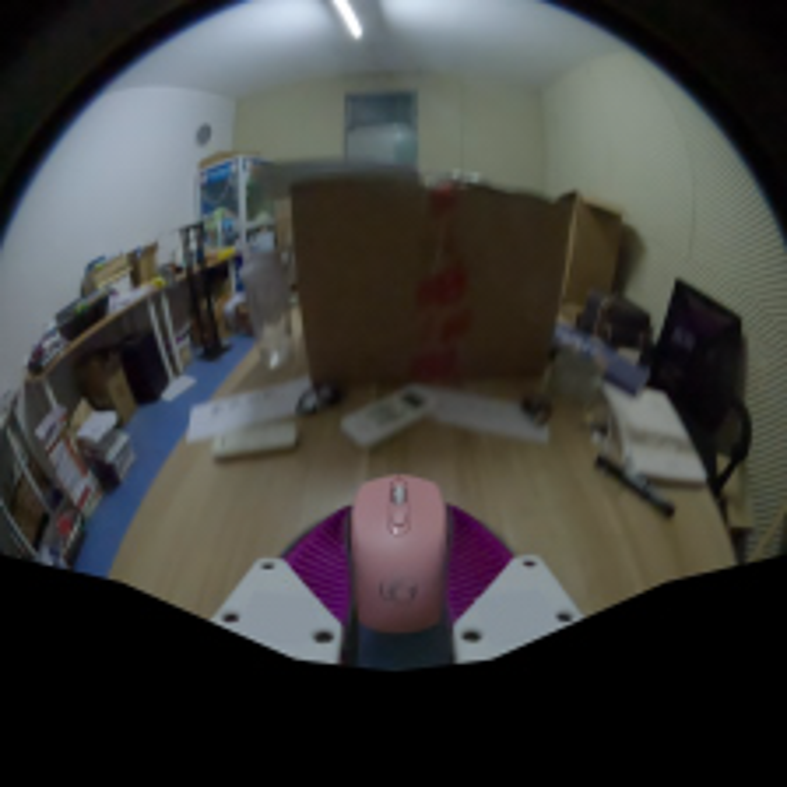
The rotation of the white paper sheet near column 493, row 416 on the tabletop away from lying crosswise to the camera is 26 degrees.
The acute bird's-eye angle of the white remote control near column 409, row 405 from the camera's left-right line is 40 degrees.
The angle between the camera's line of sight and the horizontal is 34 degrees.
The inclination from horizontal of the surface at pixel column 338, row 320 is 89 degrees.
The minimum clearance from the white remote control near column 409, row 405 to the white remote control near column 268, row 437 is 6cm.
